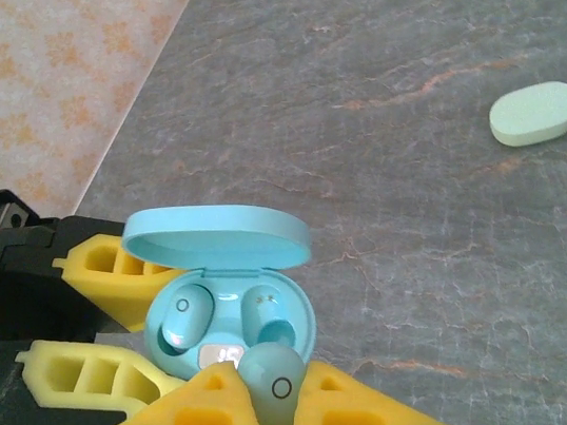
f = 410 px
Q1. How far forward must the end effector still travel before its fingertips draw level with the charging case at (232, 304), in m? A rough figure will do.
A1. About 0.05 meters along the axis.

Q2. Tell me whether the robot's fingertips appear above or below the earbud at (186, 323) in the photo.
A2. The robot's fingertips appear below the earbud at (186, 323) in the photo.

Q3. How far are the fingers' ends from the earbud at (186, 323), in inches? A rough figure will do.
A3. I estimate 2 inches.

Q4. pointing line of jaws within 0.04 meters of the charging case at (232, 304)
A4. yes

